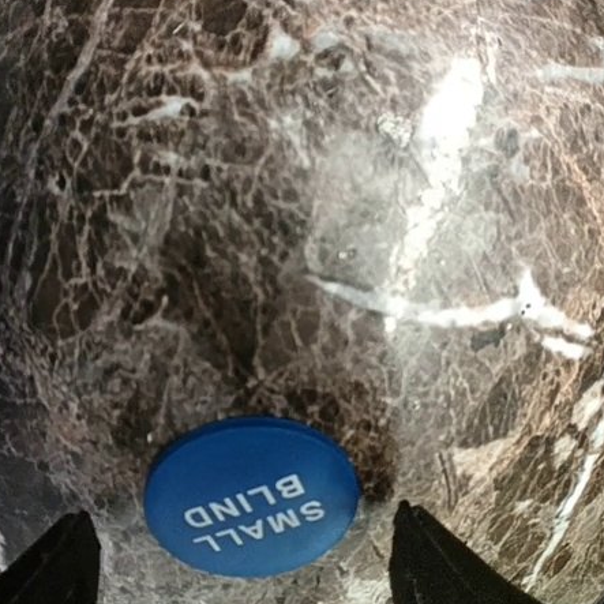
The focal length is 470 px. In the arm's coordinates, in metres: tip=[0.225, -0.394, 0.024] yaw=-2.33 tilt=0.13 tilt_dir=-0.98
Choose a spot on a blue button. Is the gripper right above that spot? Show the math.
Blue button: at (252, 498)
Where the gripper would land: (244, 525)
Gap right in the image ≈ 0.002 m
Gap up in the image ≈ 0.008 m
Image right, in the arm's axes = (cos(yaw), sin(yaw)) = (cos(-2.33), sin(-2.33)) = (-0.688, -0.725)
Image up, in the arm's axes = (-sin(yaw), cos(yaw)) = (0.725, -0.688)
Move = gap right · image right + gap up · image up = 0.002 · (-0.688, -0.725) + 0.008 · (0.725, -0.688) = (0.004, -0.007) m
New position = tip + move = (0.225, -0.394) + (0.004, -0.007) = (0.229, -0.401) m
Length of the move = √(0.004² + (-0.007)²) = 0.008 m
Lined up (within 0.02 m)? 0.008 < 0.02, so yes
